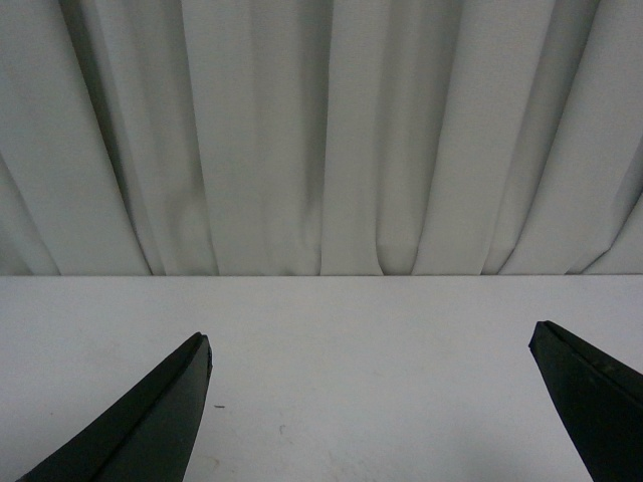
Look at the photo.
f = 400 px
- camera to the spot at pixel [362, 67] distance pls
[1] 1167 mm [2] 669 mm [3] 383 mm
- 3
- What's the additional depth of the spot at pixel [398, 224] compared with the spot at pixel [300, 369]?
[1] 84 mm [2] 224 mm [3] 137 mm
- 1
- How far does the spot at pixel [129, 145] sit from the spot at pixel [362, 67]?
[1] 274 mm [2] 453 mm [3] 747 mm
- 1
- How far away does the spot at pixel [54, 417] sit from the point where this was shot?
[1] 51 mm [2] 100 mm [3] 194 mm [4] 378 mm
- 4
